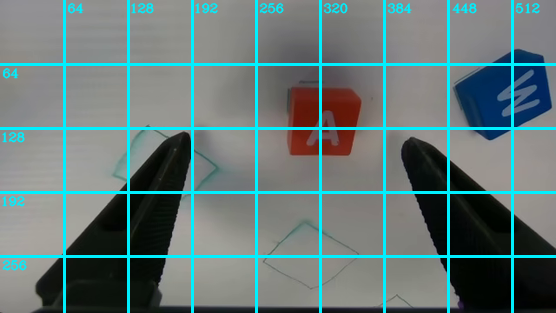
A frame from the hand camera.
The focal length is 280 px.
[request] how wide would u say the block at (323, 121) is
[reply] 0.031 meters.
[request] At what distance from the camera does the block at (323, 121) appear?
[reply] 0.125 meters.
